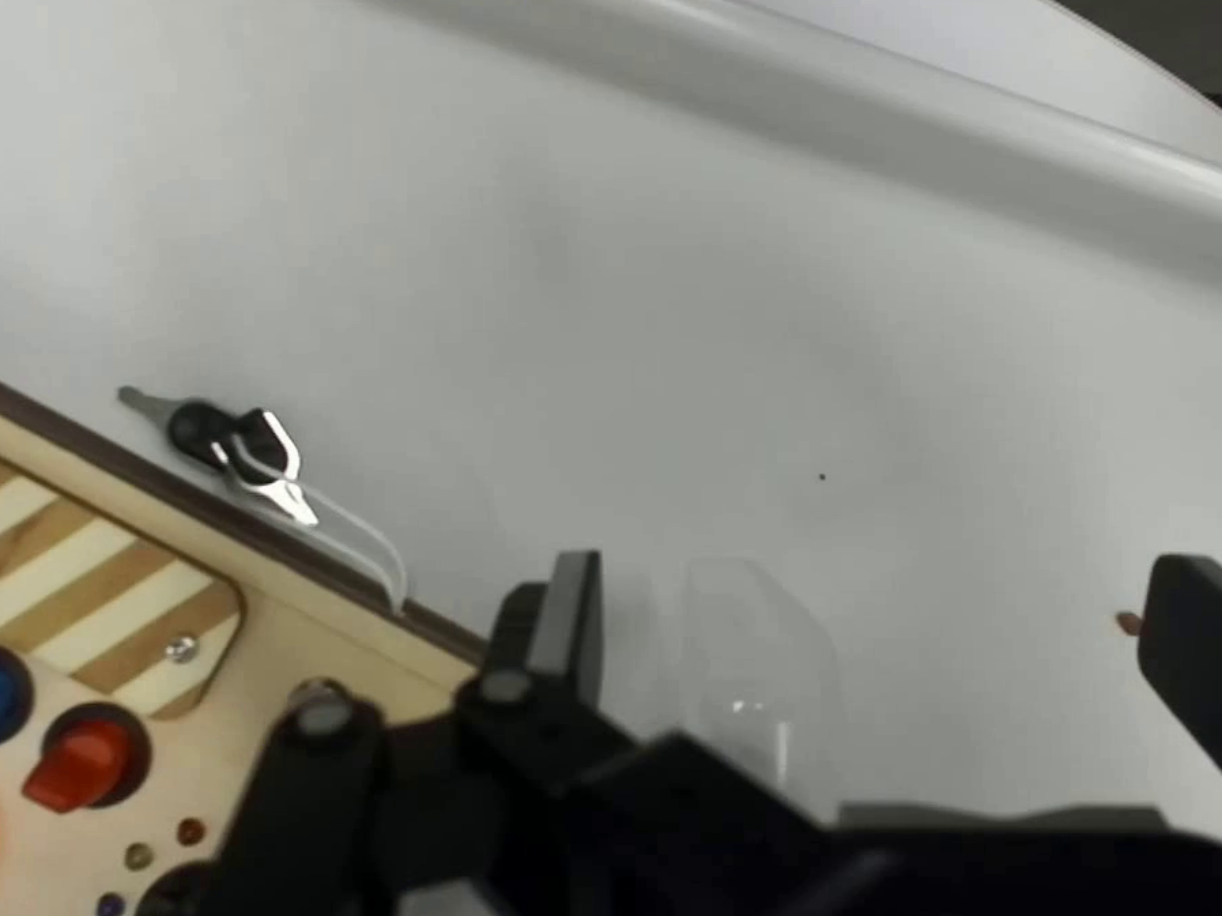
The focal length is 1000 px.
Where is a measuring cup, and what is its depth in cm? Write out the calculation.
Pixel: (761, 651)
Endpoints: (678, 688), (838, 688)
Size in the image = 838 − 678 = 160 px
Actual size ≈ 4.1 cm
Distance = focal length × actual size ÷ size in the image = 1000 × 4.1 ÷ 160 = 25.6 cm
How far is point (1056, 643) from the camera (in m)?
0.260
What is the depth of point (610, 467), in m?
0.252
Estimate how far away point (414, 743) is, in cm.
11.1
